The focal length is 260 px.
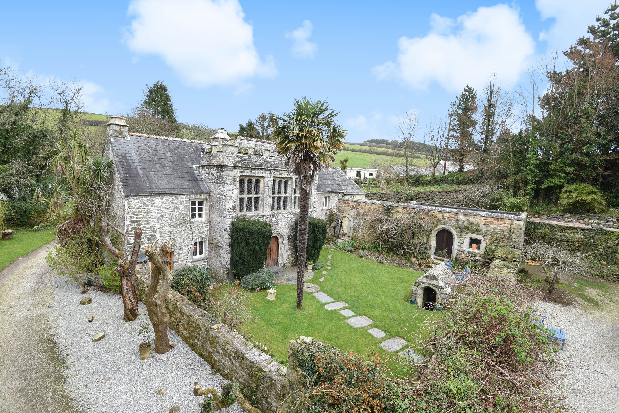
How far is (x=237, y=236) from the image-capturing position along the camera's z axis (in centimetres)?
1334

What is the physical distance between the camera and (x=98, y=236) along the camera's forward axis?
12.1 metres

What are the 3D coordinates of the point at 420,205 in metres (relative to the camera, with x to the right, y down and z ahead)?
(7.78, -0.04, 18.31)

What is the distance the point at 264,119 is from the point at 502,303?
42.4m

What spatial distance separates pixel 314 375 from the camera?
4.45 metres

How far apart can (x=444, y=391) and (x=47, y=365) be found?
9774 mm

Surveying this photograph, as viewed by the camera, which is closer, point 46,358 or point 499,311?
point 499,311

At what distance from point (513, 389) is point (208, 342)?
6806mm

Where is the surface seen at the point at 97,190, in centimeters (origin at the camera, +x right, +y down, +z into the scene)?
(-1001, -75, 1231)

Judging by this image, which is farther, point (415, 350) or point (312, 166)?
point (312, 166)

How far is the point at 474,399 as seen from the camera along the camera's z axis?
3.90 meters

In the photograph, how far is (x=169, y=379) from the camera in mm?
6719

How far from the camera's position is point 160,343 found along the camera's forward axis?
752 cm

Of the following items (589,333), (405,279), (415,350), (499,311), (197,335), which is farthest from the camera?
(405,279)

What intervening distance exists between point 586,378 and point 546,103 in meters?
26.0

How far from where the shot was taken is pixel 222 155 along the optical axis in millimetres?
13180

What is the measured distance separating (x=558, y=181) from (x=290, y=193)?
71.6 ft

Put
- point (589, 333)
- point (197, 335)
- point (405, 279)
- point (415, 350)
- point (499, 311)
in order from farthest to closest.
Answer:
point (405, 279), point (589, 333), point (197, 335), point (415, 350), point (499, 311)

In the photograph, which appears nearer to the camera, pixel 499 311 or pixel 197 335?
pixel 499 311

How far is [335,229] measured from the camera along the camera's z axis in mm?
22922

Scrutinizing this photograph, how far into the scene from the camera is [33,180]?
20.8 m

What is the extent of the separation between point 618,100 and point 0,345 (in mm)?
37180

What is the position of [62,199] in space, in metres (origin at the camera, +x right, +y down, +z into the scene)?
(-14.22, -0.39, 14.95)
